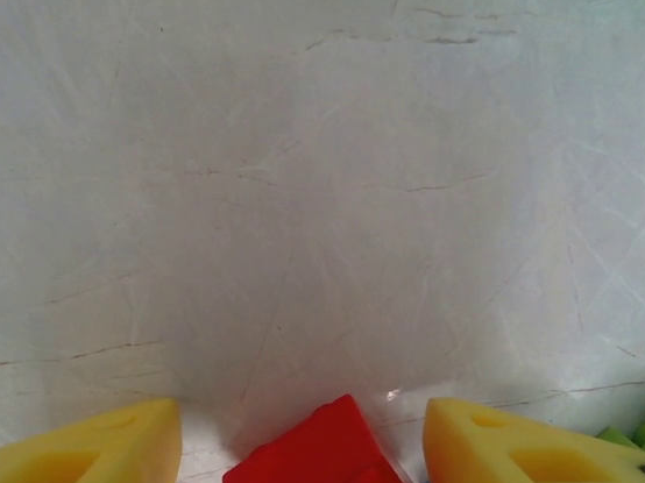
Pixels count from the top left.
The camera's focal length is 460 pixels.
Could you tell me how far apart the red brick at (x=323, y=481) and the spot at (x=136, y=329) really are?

4.4 centimetres

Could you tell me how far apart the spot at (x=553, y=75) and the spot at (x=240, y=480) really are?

10.0 centimetres

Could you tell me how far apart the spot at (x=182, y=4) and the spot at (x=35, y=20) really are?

2.3 centimetres

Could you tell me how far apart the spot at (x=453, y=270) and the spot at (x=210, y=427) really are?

6.1 centimetres

